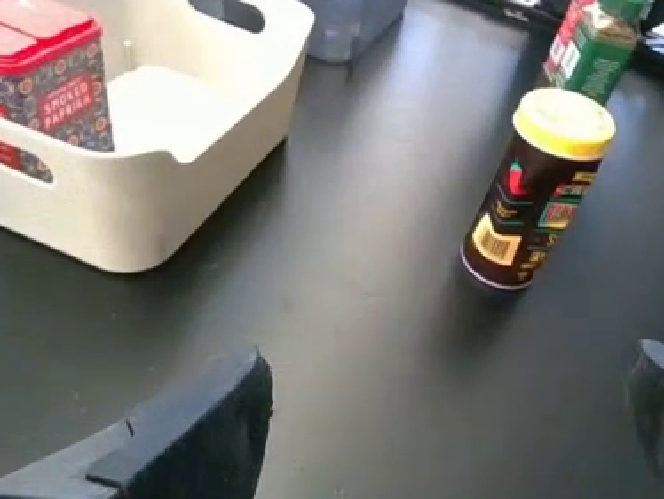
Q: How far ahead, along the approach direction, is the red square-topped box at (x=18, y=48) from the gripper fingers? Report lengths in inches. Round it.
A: 7
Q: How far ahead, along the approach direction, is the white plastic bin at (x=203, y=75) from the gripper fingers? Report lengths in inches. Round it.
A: 13
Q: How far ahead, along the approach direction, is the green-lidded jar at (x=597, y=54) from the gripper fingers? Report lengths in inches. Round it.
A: 16
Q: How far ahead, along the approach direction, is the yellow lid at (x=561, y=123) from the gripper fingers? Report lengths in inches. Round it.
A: 7
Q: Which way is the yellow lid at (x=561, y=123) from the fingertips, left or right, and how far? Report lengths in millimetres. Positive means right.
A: +69
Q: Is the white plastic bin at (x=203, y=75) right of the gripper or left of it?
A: left
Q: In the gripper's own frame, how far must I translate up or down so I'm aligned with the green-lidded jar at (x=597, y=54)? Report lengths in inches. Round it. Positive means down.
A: -3
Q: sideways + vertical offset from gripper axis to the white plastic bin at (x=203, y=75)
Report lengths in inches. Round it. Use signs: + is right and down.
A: -6, -2
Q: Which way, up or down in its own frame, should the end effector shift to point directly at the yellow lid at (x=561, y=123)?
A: up
